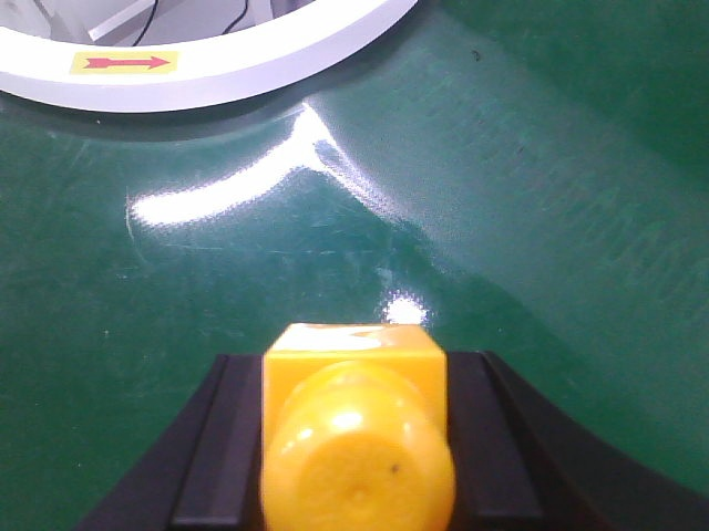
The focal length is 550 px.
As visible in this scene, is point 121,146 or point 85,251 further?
point 121,146

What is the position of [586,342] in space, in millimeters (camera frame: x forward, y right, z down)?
(366, 155, 63)

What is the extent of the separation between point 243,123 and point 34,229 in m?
0.176

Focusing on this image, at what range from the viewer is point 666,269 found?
1.274ft

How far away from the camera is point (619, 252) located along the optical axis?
395 mm

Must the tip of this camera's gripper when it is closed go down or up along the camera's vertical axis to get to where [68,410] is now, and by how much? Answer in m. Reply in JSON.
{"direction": "down", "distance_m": 0.074}

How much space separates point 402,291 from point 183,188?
0.188m

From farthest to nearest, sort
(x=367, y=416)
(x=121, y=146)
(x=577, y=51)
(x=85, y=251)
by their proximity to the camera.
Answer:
1. (x=577, y=51)
2. (x=121, y=146)
3. (x=85, y=251)
4. (x=367, y=416)

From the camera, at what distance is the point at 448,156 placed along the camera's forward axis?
0.435 metres

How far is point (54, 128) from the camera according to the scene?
45.3 centimetres

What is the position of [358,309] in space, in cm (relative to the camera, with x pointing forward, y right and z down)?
(38.1, 0.4, 4.3)

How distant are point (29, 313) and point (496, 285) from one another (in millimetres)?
325

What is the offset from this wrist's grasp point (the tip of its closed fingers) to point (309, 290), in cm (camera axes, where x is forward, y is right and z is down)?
(26.7, -3.1, 0.0)

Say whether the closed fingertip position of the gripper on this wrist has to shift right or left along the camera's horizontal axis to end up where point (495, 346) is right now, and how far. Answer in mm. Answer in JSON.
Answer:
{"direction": "right", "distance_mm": 95}

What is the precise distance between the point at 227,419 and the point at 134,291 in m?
0.329

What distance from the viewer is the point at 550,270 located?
389mm

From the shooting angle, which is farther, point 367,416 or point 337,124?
point 337,124

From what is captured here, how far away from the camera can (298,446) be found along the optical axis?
0.080 metres

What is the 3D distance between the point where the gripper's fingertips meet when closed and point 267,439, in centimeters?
3.4

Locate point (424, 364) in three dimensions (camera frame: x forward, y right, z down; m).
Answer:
(0.095, 0.012, 0.020)

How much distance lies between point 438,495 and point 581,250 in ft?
1.154

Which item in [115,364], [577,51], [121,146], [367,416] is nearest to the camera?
[367,416]

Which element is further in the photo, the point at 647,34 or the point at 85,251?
the point at 647,34

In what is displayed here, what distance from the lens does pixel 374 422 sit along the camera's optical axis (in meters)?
0.081

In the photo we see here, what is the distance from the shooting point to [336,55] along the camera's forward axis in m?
0.463

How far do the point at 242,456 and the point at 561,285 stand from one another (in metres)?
0.327

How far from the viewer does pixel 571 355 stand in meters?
0.363
